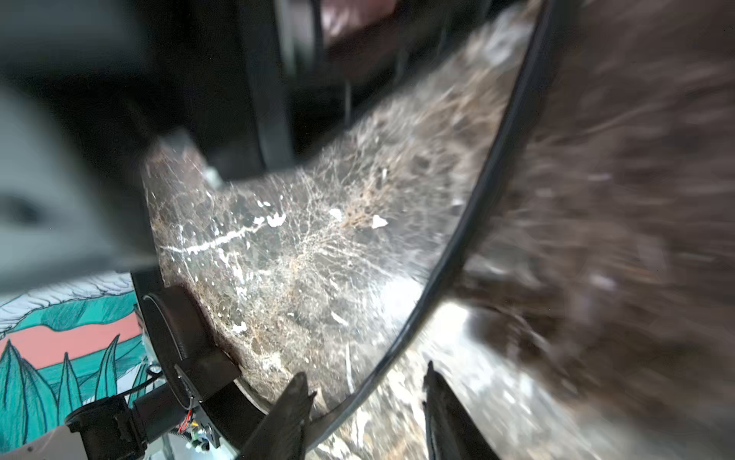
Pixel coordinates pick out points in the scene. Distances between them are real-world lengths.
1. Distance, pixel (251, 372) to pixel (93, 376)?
About 58.5 cm
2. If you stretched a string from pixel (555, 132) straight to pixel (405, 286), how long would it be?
About 7.9 cm
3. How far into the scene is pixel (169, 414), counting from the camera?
About 36.3 cm
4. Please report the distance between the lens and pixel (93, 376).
About 55.8 cm
